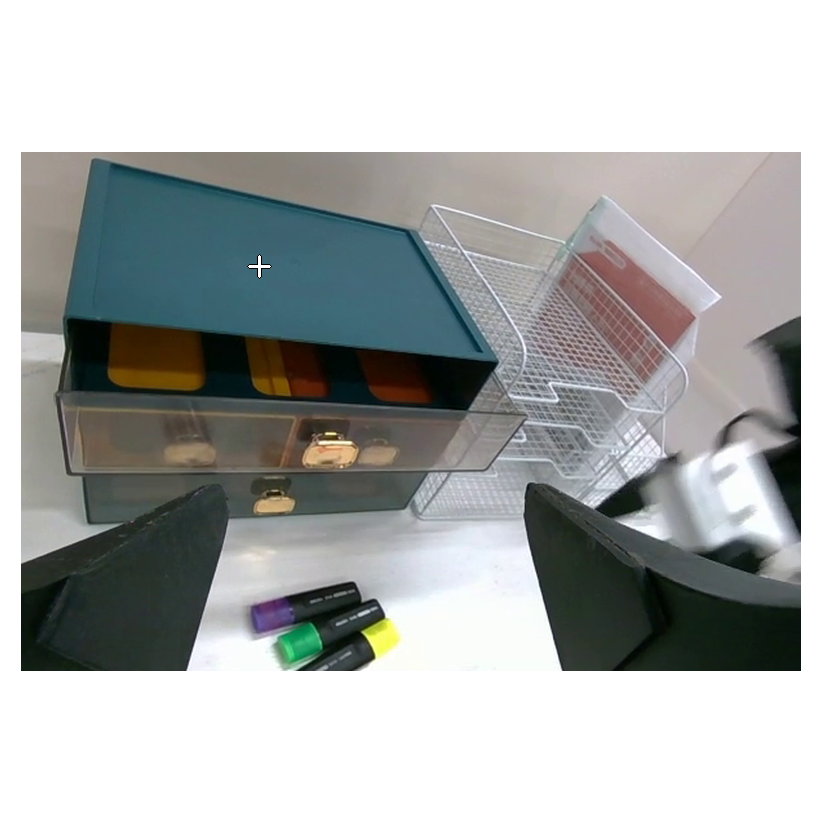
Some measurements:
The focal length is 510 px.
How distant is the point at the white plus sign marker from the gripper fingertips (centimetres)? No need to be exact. ~32 cm.
